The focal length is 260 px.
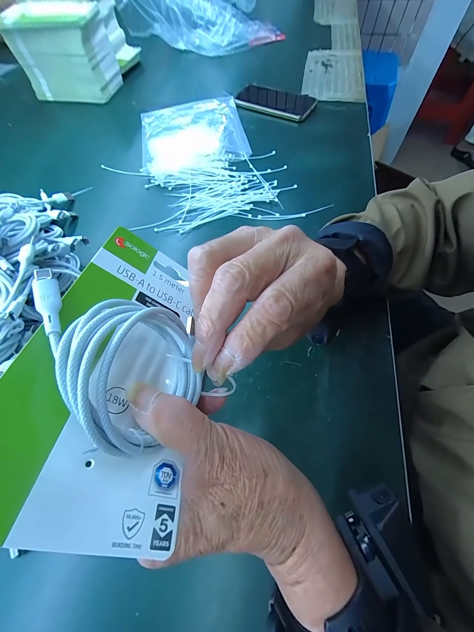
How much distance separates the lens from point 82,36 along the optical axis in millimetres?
486

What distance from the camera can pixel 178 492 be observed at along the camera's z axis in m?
0.138

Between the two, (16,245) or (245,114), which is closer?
(16,245)

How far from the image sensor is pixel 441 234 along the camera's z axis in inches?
11.03

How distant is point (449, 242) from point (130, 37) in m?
0.837

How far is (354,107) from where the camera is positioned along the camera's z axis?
20.15 inches

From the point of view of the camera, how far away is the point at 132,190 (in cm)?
44.4

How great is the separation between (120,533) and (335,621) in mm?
120

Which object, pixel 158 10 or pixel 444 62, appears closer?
pixel 158 10

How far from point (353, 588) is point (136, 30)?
99.0 cm

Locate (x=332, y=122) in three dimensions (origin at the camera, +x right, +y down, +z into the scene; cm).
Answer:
(18.2, -36.8, 49.4)

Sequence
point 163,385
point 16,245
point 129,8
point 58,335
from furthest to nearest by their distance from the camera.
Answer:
1. point 129,8
2. point 16,245
3. point 163,385
4. point 58,335

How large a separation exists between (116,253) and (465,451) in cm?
31.6

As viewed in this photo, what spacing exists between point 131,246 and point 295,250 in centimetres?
12.1

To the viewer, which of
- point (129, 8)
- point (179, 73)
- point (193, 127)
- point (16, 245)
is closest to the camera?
point (16, 245)

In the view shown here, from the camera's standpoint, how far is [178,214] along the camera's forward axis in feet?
1.353

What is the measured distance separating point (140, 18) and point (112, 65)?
14.9 cm

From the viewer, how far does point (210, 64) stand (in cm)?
68.2

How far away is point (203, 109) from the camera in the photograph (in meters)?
0.534

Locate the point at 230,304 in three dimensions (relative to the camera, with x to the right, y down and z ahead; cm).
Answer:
(-0.3, -0.6, 13.5)

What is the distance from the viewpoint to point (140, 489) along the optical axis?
13.0 centimetres

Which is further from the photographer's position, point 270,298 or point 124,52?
point 124,52

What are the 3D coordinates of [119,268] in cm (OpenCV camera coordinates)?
(-8.1, -3.3, 17.9)
